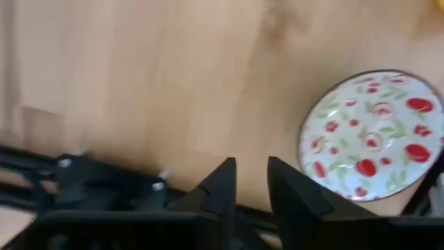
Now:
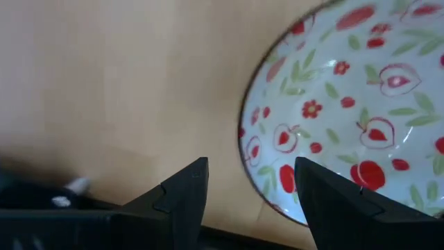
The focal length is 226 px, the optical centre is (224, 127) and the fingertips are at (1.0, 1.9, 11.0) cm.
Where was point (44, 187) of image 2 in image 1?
[143, 176]
